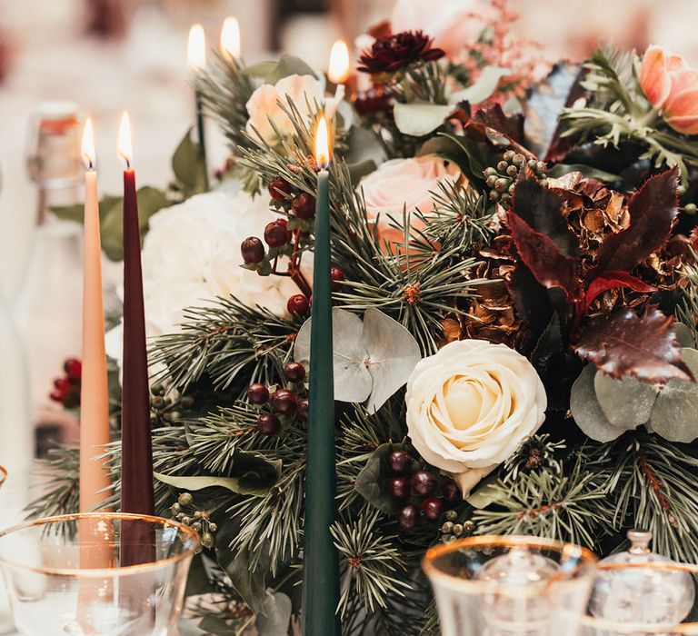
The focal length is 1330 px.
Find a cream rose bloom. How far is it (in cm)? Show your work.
Position in the image: (473, 407)
Endpoints: (427, 460), (518, 354)
Span in the image = sqrt((518 - 427)^2 + (460 - 354)^2) = 140 px
Actual span ≈ 7.7 cm
Distance from the camera = focal length * actual span / span in the image = 1330 * 7.7 / 140 = 73.2 cm
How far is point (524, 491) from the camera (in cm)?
72.3
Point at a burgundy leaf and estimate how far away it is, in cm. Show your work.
Position in the image: (634, 346)
Endpoints: (582, 335), (690, 370)
Span in the image = sqrt((690 - 582)^2 + (370 - 335)^2) = 114 px
Actual span ≈ 5.8 cm
Distance from the camera = focal length * actual span / span in the image = 1330 * 5.8 / 114 = 67.7 cm
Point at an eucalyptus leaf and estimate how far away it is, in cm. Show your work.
Position in the image: (387, 355)
Endpoints: (384, 313), (384, 402)
Span in the image = 402 - 313 = 89 px
Actual span ≈ 5.0 cm
Distance from the camera = focal length * actual span / span in the image = 1330 * 5.0 / 89 = 74.7 cm
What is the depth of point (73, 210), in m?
1.036
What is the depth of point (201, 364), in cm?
81.6
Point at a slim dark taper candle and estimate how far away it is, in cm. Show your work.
Position in the image: (321, 426)
Endpoints: (317, 633), (321, 121)
Span in the image = sqrt((321 - 317)^2 + (633 - 121)^2) = 512 px
Actual span ≈ 25.9 cm
Distance from the camera = focal length * actual span / span in the image = 1330 * 25.9 / 512 = 67.3 cm
